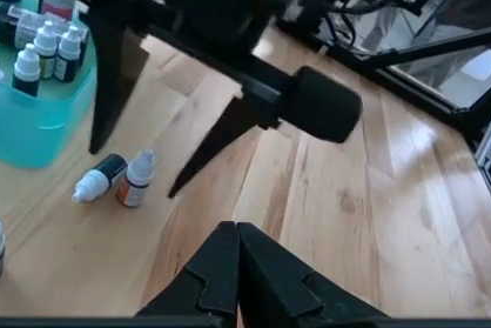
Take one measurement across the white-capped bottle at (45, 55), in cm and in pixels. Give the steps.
Real size: about 4.6 cm
Endpoints: (45, 22), (45, 78)
Size in pixels = 78 - 22 = 56 px
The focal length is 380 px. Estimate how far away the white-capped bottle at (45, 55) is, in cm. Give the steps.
Depth = focal length * real size / size in pixels = 380 * 4.6 / 56 = 31.2 cm
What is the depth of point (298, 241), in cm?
32.6
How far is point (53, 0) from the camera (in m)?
0.381
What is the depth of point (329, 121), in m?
0.193
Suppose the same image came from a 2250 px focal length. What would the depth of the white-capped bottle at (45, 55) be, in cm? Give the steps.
Depth = focal length * real size / size in pixels = 2250 * 4.6 / 56 = 184.8 cm
